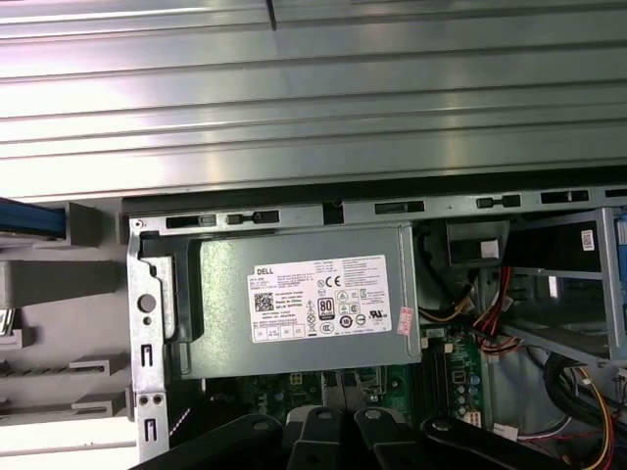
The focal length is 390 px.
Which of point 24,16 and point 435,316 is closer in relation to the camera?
point 435,316

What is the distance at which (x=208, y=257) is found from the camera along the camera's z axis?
0.214 meters

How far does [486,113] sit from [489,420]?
29.8cm

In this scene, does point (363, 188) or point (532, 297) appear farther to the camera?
point (532, 297)

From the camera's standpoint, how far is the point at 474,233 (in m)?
0.220

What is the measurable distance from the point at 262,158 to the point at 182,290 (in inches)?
8.17

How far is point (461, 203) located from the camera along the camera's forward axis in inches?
8.23

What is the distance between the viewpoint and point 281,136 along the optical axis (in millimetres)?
381

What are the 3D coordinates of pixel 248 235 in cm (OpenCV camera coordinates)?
(-3.6, -0.3, 21.4)

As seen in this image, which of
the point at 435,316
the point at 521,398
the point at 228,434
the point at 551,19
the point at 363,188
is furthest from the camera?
the point at 551,19

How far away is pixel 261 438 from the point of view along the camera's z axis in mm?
97

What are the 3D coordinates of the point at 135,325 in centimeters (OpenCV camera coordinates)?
(-9.2, 4.4, 19.8)

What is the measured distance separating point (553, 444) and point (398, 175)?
293 mm

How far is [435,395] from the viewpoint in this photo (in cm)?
34.7

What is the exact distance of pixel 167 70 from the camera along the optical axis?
38.2 centimetres

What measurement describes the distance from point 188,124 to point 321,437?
35.3cm

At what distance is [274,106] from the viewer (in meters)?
0.382

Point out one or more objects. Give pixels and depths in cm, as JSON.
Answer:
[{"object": "blue strip", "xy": [30, 222], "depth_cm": 29.3}, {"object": "white-labelled power supply", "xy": [305, 305], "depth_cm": 21.5}]
